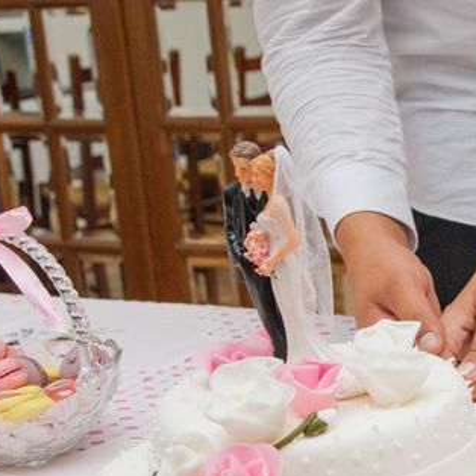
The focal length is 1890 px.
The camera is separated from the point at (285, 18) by 2.0m.
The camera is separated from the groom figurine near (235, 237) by 1.4m.
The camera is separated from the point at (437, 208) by 2.1m.
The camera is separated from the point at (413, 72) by 2.1m.
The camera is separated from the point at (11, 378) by 1.6m.
